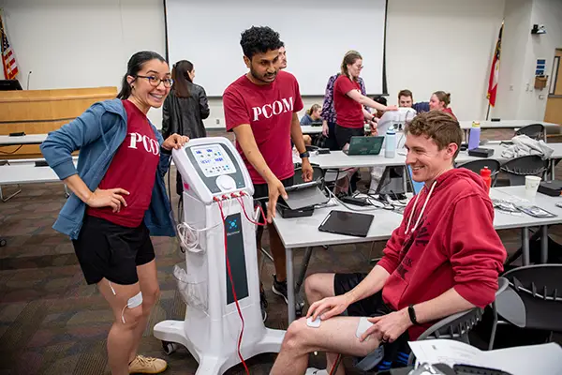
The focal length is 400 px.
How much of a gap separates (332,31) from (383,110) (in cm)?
415

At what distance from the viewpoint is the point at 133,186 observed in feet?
5.07

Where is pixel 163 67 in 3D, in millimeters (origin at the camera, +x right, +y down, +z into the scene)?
(-456, -467, 1550)

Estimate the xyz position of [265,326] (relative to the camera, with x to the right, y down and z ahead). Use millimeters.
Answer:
(-82, 736, 2113)

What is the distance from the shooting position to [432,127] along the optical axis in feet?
4.57

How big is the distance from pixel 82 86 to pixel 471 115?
7677 millimetres

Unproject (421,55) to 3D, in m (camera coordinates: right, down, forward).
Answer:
(2.81, -2.62, 7.95)

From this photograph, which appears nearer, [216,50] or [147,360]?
[147,360]

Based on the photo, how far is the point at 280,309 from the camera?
8.13ft

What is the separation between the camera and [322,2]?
7.19 m

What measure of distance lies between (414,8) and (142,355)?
7.82 m

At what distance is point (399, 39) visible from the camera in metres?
7.77

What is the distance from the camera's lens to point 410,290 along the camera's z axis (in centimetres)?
138

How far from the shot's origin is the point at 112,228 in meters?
1.53

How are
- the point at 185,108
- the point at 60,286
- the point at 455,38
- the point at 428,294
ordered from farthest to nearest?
1. the point at 455,38
2. the point at 185,108
3. the point at 60,286
4. the point at 428,294

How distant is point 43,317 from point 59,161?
1.58 m

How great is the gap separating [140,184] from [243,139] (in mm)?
615

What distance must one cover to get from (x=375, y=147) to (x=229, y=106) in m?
1.88

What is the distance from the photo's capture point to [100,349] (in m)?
2.15

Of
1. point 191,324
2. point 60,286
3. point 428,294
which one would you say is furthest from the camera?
point 60,286

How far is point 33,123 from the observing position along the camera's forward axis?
618 cm

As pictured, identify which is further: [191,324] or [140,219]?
[191,324]

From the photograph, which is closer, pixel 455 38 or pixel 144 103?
pixel 144 103
